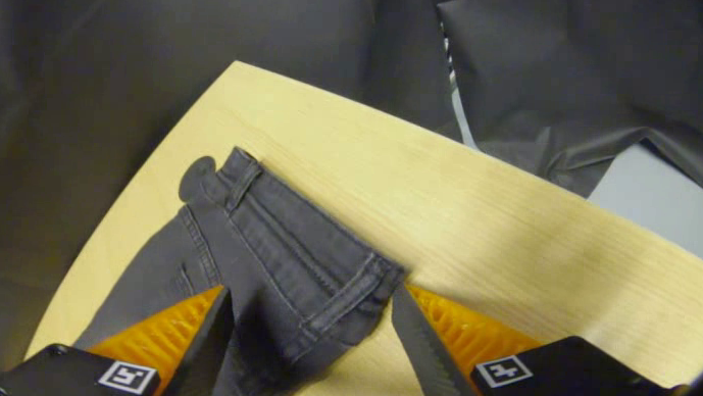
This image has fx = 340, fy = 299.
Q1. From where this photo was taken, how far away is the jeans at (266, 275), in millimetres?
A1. 179

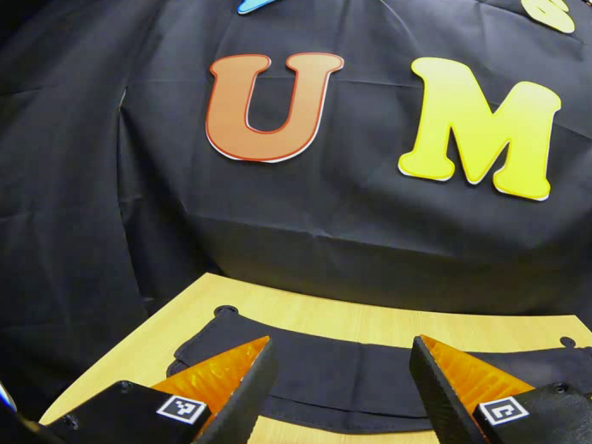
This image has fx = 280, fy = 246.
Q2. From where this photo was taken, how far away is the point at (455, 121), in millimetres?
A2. 425

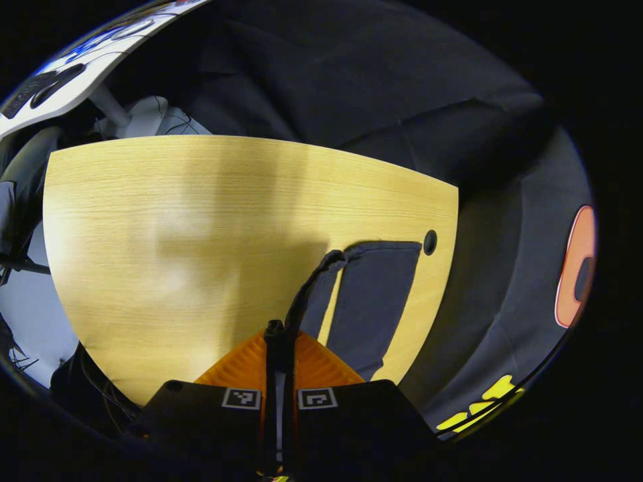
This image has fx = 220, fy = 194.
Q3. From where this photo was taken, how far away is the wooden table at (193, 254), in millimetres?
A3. 210

